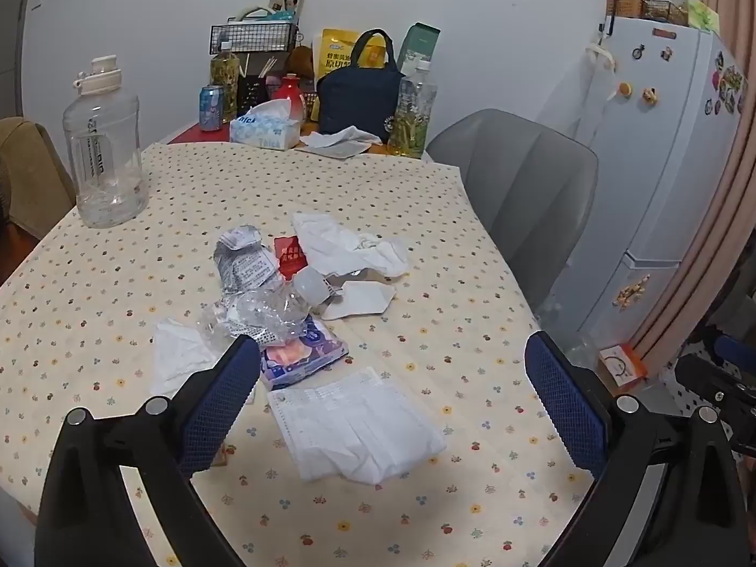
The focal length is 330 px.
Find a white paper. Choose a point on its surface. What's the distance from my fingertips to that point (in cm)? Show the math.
Where the fingertips would meet: pixel (390, 330), depth ~ 13.1 cm
White paper: pixel (359, 296), depth ~ 31.7 cm
Ahead = object depth - fingertip depth = 31.7 - 13.1 = 18.6 cm
Right of the fingertips ~ -3.0 cm
Down from the fingertips ~ 1.6 cm
Total distance = sqrt(ahead**2 + right**2 + down**2) = sqrt(18.6**2 + (-3.0)**2 + 1.6**2) = 18.9 cm
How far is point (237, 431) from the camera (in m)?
0.190
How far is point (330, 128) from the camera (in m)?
0.779
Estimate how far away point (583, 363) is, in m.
0.960
